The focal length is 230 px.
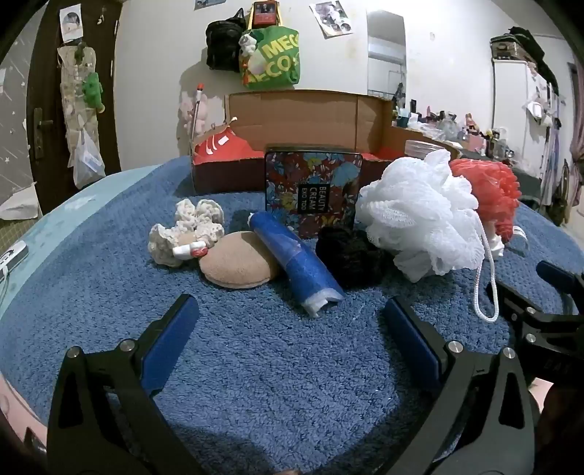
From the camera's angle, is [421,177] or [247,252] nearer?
[421,177]

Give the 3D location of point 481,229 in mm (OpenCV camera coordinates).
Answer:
(120, -2, 104)

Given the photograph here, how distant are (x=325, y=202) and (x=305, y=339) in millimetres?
97

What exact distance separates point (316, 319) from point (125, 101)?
1742mm

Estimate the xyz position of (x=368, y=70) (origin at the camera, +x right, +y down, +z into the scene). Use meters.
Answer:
(0.496, -1.023, 1.084)

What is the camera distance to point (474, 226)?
0.103 meters

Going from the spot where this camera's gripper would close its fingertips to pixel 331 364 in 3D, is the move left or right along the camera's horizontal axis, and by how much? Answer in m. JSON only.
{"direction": "right", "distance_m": 0.017}

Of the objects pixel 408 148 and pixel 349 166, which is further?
pixel 408 148

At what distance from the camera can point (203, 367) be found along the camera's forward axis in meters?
0.076

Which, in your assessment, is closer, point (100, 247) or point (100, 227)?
point (100, 247)

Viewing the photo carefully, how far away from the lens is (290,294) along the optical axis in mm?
116

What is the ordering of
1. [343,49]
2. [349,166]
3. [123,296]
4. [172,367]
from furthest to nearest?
[343,49] > [349,166] > [123,296] > [172,367]

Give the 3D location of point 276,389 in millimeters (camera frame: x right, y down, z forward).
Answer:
(-5, 59, 70)

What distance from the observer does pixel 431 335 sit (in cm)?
6.8

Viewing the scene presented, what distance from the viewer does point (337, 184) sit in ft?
0.497

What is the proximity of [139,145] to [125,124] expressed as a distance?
21.0 cm

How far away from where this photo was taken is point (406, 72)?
1074 mm

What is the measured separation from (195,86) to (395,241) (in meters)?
1.458

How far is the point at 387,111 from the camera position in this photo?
1.369 ft

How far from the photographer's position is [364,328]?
95 millimetres

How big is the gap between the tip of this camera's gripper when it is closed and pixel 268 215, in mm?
49

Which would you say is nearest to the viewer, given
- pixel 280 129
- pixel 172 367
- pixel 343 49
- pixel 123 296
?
pixel 172 367

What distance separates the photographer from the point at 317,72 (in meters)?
1.094

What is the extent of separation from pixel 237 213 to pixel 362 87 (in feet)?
4.563

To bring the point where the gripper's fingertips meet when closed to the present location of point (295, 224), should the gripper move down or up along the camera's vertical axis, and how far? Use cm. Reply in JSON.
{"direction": "up", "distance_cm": 4.1}

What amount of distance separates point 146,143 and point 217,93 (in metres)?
0.590

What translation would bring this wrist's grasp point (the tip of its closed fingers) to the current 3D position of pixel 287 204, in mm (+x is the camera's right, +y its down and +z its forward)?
(-1, -55, 25)
